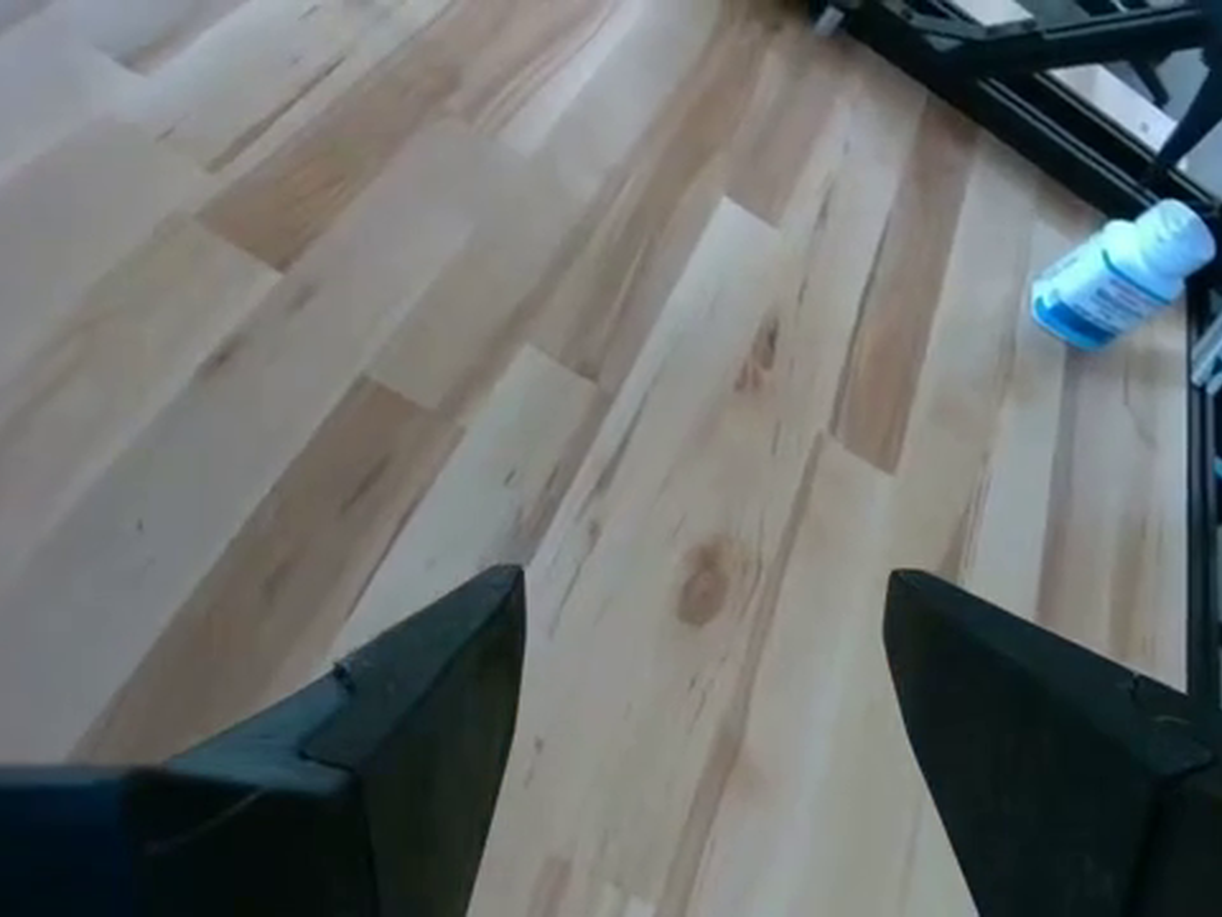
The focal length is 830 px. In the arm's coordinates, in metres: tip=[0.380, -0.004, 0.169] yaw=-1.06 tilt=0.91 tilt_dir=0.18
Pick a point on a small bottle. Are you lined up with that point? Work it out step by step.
Small bottle: pixel (1113, 281)
Going straight down, the gripper lands at: (458, 781)
Offset right in the picture ≈ 0.313 m
Offset up in the picture ≈ 0.261 m
Picture right, in the arm's axes = (cos(yaw), sin(yaw)) = (cos(-1.06), sin(-1.06)) = (0.489, -0.872)
Picture up, in the arm's axes = (-sin(yaw), cos(yaw)) = (0.872, 0.489)
Move = offset right × picture right + offset up × picture up = 0.313 × (0.489, -0.872) + 0.261 × (0.872, 0.489) = (0.381, -0.145) m
Target = tip + move = (0.380, -0.004) + (0.381, -0.145) = (0.761, -0.149) m
Distance to move = √(0.381² + (-0.145)²) = 0.408 m
Lined up (within 0.02 m)? 0.408 ≥ 0.02, so no
